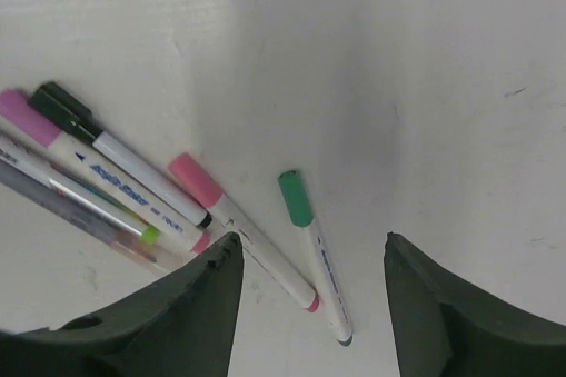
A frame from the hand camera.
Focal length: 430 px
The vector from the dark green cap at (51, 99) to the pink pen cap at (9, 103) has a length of 19 millimeters.
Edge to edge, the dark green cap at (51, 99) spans 15 millimeters.
